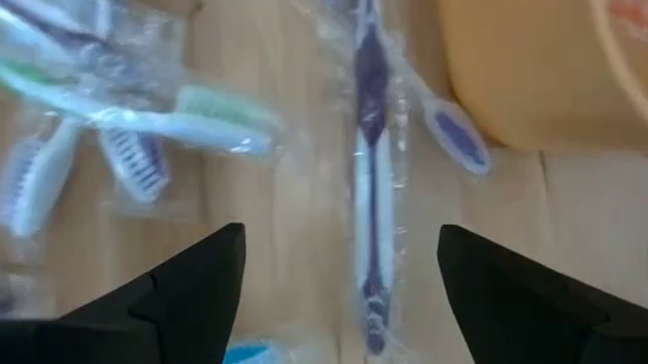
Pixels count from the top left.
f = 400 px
Which of the spot at pixel (384, 169) or the green toothbrush at pixel (145, 120) is the shorter distance from the camera?
Answer: Closer: the green toothbrush at pixel (145, 120)
What margin of depth does the wooden table at pixel (268, 215) have over the orange tray at pixel (563, 59)? (in cm)
Answer: The wooden table at pixel (268, 215) sits 5.1 cm further back.
What's the z-distance of the wrapped purple-and-white toothbrush at pixel (369, 183) from the camera? (in cm)
Answer: 15.4 cm.
Distance of the spot at pixel (32, 235) from the lens? (in cm)
Answer: It's roughly 12.8 cm from the lens.
